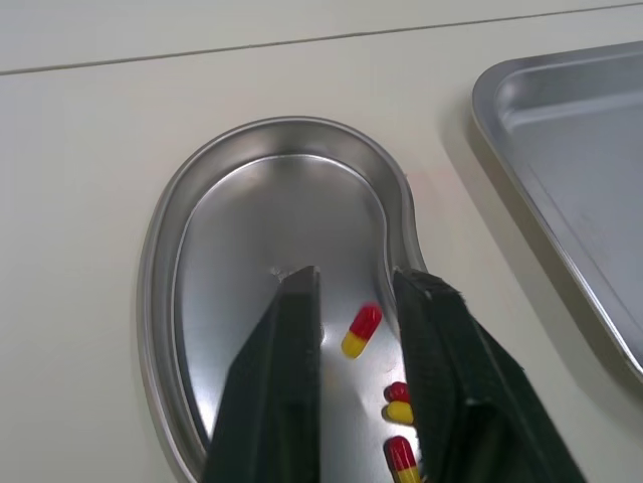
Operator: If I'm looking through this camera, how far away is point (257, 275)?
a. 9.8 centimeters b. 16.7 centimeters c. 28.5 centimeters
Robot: b
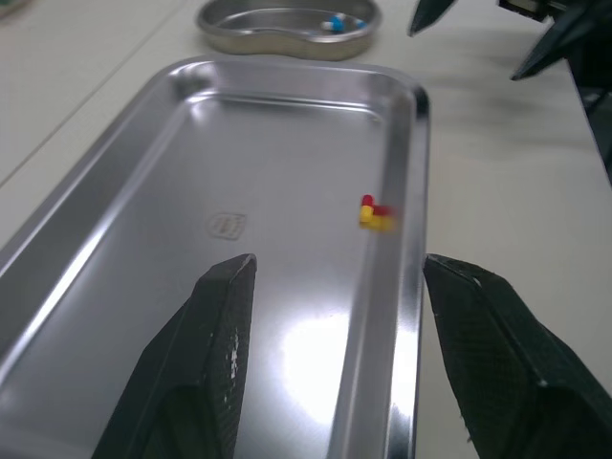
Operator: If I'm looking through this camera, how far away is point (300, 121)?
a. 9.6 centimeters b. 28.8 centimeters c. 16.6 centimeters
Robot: b
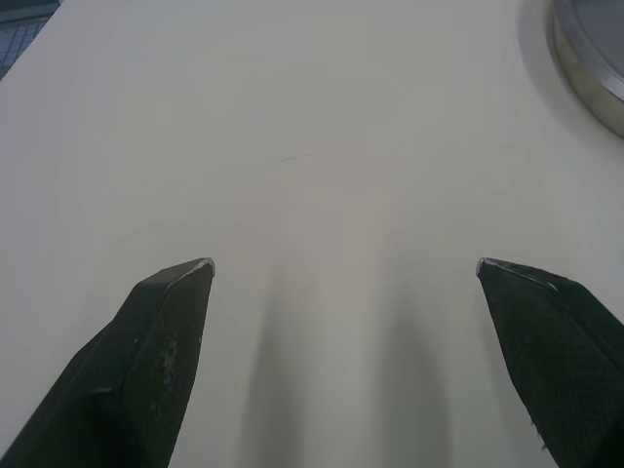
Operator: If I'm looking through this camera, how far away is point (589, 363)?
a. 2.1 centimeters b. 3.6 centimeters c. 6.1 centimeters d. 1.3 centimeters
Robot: c
